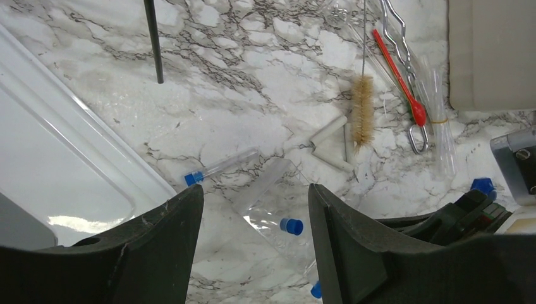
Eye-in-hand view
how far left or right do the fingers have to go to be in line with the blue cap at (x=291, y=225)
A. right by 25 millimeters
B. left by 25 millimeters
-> A.
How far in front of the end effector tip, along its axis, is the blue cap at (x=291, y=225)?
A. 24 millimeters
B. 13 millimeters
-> A.
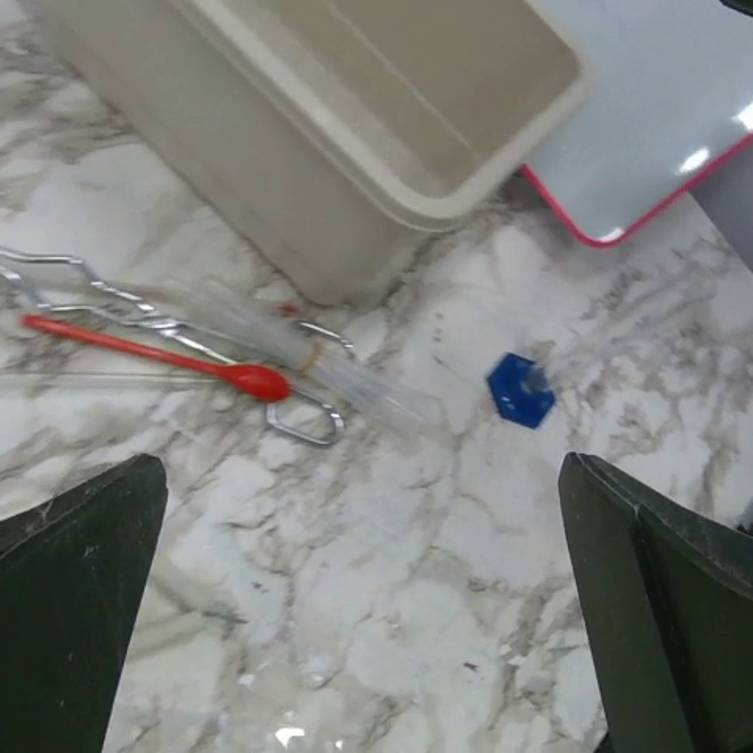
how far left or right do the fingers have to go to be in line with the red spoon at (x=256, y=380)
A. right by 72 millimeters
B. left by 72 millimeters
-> B.
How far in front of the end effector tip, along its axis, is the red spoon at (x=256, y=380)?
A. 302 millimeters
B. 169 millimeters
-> B.
